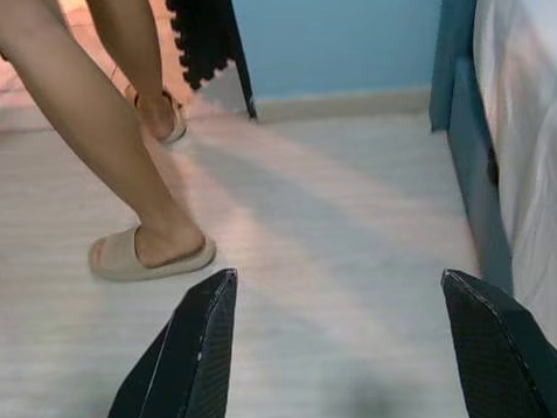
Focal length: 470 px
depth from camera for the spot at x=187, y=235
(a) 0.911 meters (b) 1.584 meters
(a) 0.911 meters
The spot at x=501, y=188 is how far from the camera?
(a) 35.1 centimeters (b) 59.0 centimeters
(b) 59.0 centimeters
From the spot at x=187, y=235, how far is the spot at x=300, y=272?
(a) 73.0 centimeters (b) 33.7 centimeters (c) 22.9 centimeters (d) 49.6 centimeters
(c) 22.9 centimeters
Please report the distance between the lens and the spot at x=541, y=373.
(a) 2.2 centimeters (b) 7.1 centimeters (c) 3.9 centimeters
(b) 7.1 centimeters
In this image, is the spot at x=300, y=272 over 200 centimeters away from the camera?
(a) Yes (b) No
(b) No
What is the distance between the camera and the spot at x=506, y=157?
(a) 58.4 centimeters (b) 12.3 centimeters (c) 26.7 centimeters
(a) 58.4 centimeters
